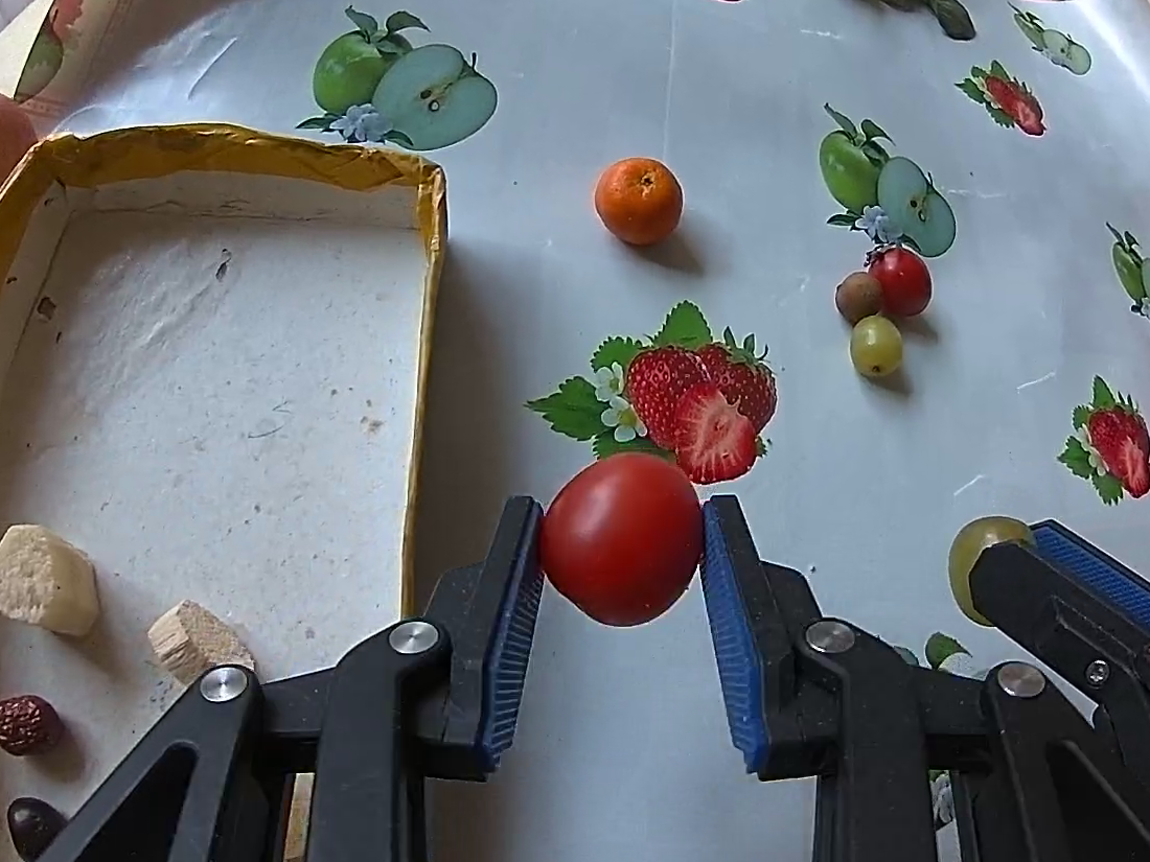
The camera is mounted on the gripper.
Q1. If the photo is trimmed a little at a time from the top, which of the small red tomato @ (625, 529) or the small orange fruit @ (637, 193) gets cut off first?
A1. the small orange fruit

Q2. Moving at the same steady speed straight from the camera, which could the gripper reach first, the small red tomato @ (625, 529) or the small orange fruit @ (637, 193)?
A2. the small red tomato

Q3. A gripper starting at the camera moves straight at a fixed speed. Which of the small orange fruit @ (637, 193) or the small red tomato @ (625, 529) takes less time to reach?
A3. the small red tomato

